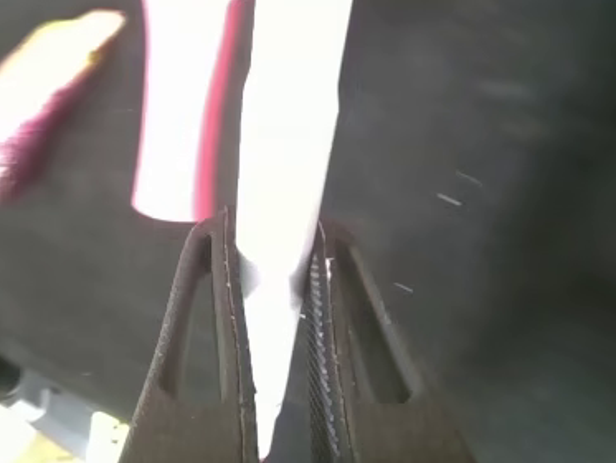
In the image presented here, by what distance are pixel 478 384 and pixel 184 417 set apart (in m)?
0.185

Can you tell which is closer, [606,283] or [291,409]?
[606,283]

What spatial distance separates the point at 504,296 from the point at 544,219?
35 millimetres

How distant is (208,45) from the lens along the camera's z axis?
0.517 ft

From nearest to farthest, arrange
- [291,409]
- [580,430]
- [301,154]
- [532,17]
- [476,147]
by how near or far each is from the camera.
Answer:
[301,154] → [532,17] → [476,147] → [580,430] → [291,409]

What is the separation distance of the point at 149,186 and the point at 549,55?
13.0cm

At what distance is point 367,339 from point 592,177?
0.370ft

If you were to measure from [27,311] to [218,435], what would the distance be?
16.32 inches

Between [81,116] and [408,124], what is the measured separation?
0.575 feet

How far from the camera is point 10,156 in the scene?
27.1cm

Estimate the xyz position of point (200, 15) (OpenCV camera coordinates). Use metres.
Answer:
(-0.031, -0.062, 0.154)

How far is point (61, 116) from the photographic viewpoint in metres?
0.283

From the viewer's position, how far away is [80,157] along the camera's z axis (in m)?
0.293

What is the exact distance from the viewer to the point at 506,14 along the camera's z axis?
0.167 metres

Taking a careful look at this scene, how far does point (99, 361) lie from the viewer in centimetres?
40.4

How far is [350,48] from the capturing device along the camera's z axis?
19.3 centimetres

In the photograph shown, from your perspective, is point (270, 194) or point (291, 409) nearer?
point (270, 194)

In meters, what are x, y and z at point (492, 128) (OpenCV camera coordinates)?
(0.058, -0.033, 0.184)

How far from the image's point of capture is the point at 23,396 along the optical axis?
1.810ft

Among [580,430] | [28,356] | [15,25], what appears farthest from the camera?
[28,356]

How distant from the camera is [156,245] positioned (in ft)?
0.979

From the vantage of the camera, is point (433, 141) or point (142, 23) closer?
point (433, 141)

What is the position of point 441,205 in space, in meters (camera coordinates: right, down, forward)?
(0.048, -0.009, 0.205)
